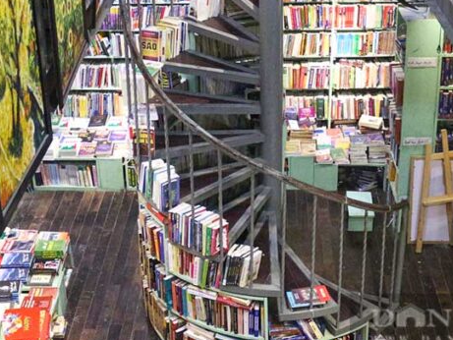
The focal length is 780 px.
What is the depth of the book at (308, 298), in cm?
552.3
